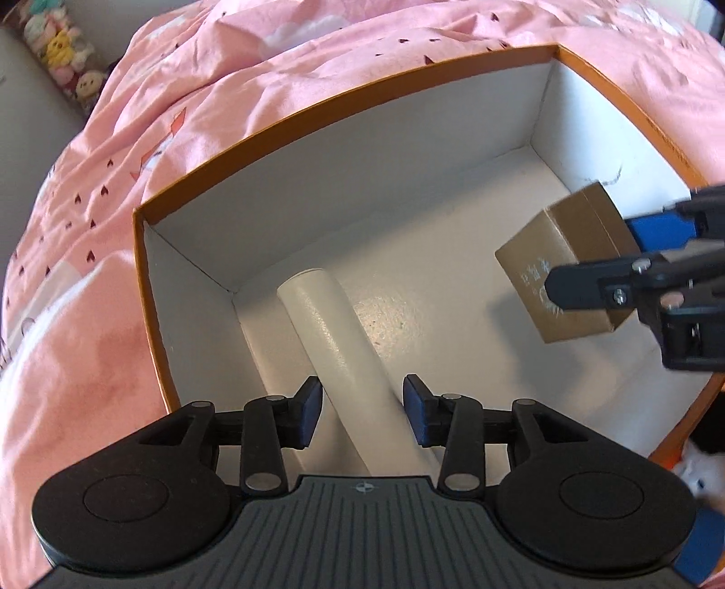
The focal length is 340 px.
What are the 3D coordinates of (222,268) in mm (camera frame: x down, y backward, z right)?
(-24, -225, -100)

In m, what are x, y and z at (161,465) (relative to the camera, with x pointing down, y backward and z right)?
(0.035, -0.057, -0.043)

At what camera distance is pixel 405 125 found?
0.654 ft

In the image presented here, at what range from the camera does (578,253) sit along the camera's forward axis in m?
0.117

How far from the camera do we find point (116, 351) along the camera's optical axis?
18.8cm

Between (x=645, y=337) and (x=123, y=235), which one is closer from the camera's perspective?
(x=645, y=337)

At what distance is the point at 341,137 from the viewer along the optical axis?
18.7 cm

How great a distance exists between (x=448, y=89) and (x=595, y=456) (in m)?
0.217

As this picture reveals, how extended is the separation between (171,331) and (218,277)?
9.7 cm

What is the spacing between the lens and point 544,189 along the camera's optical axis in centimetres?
25.0

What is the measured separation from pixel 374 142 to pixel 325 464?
20.1cm

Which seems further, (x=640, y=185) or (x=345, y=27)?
(x=345, y=27)

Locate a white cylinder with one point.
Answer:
[344,344]

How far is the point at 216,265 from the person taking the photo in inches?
8.66

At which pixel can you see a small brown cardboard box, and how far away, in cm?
(541, 251), 13.3 cm

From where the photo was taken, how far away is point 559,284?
119mm

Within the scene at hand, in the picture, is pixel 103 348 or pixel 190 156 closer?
pixel 103 348

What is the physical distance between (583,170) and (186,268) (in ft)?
0.983

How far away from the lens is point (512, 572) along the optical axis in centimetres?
3.5
